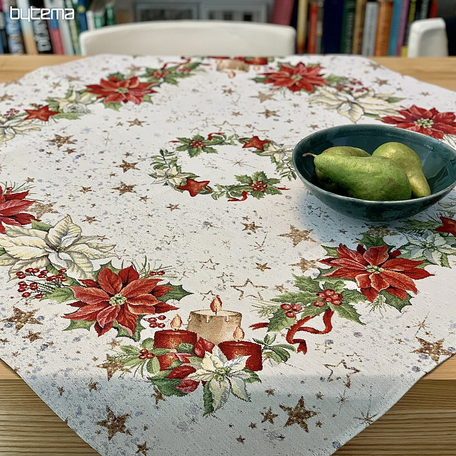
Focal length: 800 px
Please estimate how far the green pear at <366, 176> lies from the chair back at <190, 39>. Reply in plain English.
Roughly 0.757 m in a straight line.
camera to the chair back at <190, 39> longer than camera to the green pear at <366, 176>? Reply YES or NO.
YES.
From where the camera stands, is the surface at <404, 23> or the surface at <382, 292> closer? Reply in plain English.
the surface at <382, 292>
